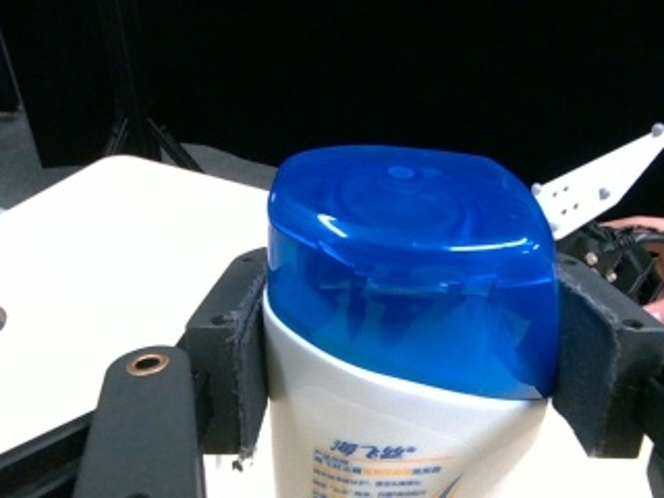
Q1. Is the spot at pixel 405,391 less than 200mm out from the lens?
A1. yes

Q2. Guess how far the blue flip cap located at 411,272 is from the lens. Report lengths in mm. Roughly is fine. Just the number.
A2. 66

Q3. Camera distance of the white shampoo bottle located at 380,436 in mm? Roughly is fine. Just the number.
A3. 75

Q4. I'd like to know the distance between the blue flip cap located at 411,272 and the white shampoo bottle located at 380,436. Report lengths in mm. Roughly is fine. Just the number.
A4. 30

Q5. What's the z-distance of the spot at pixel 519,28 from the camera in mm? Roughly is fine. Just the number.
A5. 819

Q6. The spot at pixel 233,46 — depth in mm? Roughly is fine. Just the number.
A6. 1135

